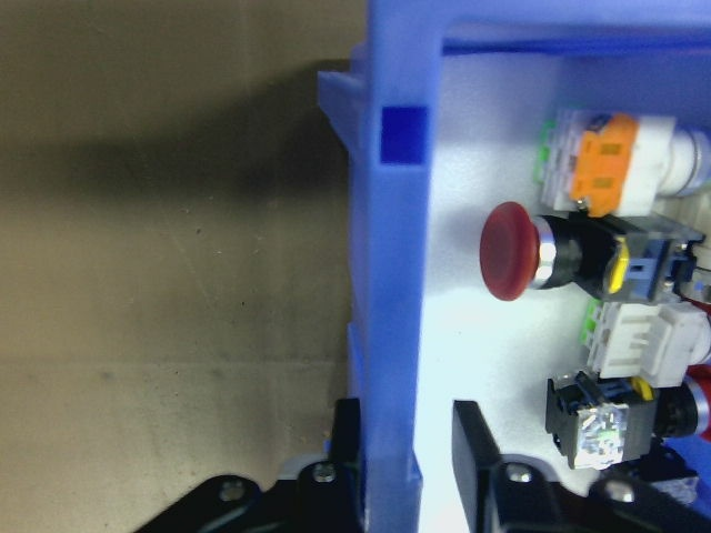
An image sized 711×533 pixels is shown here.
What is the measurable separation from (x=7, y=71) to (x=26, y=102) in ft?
0.046

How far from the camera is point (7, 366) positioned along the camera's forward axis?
276 mm

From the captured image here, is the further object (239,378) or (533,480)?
(239,378)

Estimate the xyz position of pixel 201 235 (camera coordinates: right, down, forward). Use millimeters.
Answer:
(-79, -16, 257)

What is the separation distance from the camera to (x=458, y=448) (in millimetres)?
142

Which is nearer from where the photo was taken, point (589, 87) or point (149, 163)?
point (589, 87)

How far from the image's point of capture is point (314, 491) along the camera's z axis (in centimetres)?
10.5

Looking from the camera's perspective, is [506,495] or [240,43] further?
[240,43]

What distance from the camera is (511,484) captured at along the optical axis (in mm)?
106

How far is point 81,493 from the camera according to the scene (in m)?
0.311

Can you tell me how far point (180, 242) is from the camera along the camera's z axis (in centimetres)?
25.7

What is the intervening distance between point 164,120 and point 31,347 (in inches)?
5.67

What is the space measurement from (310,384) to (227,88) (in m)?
0.164

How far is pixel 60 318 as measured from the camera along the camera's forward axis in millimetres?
268

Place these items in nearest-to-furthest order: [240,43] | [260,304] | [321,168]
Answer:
[240,43] < [321,168] < [260,304]

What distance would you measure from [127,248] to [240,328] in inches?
2.76

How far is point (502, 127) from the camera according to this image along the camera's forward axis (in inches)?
8.33

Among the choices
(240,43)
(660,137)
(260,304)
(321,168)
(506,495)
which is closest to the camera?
(506,495)

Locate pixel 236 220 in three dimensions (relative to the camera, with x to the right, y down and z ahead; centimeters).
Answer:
(-6.1, -2.3, 25.5)

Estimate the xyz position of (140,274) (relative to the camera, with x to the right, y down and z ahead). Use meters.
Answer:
(-0.112, 0.004, 0.262)

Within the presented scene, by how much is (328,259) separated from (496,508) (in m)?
0.178

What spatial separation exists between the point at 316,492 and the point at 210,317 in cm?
18.4

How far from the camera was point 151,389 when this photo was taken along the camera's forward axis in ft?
0.943
